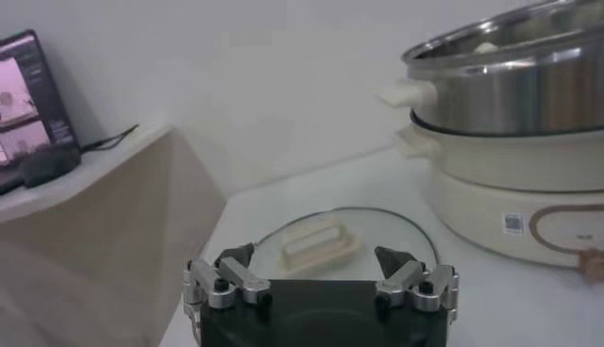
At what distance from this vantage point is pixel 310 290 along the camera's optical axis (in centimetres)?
15.9

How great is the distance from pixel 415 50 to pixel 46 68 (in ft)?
2.330

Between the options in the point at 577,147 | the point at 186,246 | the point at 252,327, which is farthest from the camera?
the point at 186,246

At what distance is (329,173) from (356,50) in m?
0.255

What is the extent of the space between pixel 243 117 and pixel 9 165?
0.510m

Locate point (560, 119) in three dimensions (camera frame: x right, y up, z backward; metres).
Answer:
(0.196, 0.042, -0.234)

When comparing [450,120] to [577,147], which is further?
[450,120]

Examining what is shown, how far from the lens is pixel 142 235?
2.641 feet

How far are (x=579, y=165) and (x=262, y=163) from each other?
0.570 meters

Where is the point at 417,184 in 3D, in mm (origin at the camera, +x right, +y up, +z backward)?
(193, -16, -524)

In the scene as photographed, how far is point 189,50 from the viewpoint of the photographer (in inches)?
24.74

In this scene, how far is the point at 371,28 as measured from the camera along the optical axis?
0.601m

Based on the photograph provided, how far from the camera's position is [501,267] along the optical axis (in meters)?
0.327

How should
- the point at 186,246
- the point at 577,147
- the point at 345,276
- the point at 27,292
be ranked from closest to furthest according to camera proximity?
the point at 577,147, the point at 345,276, the point at 186,246, the point at 27,292

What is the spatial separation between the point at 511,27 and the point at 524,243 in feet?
0.963

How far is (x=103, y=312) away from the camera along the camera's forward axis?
0.921 metres

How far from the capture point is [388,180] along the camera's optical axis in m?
0.565

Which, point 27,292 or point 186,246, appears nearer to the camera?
point 186,246

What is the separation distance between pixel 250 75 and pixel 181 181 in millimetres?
304

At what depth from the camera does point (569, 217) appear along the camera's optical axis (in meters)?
0.268

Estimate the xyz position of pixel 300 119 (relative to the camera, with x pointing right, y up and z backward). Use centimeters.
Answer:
(-0.6, 12.1, -67.8)

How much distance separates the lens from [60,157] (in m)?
0.485

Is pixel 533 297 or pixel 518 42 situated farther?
pixel 518 42
